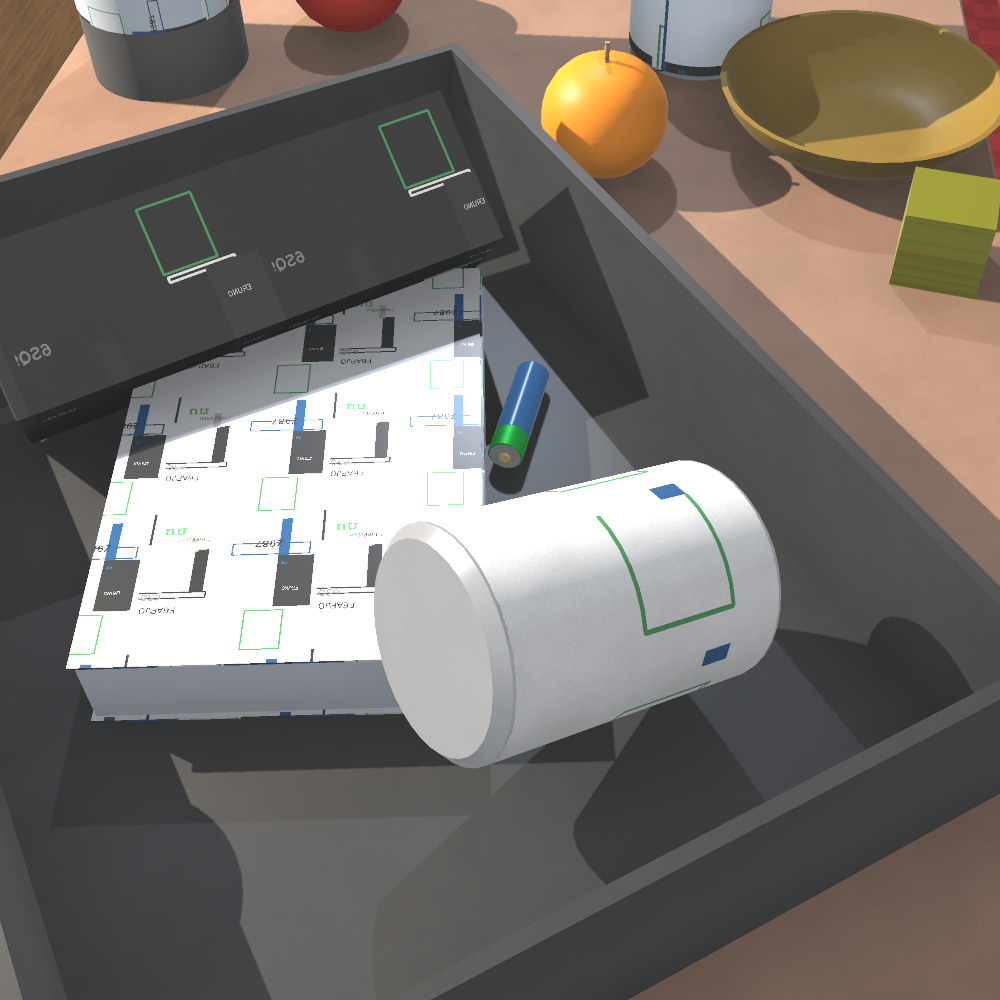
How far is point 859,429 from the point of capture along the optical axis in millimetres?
550

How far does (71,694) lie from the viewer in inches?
18.44

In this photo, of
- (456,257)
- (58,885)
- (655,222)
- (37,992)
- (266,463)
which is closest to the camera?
(37,992)

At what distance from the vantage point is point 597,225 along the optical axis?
21.47 inches

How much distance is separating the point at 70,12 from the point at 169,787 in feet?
3.347

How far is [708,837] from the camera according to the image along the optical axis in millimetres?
348

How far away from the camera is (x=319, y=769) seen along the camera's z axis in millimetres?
446

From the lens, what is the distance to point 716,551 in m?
0.399

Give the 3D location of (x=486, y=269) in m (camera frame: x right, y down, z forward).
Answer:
(-0.006, -0.108, 0.621)

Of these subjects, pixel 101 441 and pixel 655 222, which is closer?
pixel 101 441

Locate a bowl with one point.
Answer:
(862, 93)

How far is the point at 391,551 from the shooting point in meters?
0.393

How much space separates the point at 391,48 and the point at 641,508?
462 mm

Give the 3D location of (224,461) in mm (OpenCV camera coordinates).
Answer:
(-104, -14, 497)

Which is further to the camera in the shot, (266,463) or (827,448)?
(266,463)

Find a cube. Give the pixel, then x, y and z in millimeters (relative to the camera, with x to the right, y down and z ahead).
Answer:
(946, 232), at (197, -118, 582)

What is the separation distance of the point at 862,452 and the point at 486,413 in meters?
0.175

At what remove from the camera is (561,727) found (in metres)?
0.380

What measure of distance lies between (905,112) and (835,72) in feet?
0.150
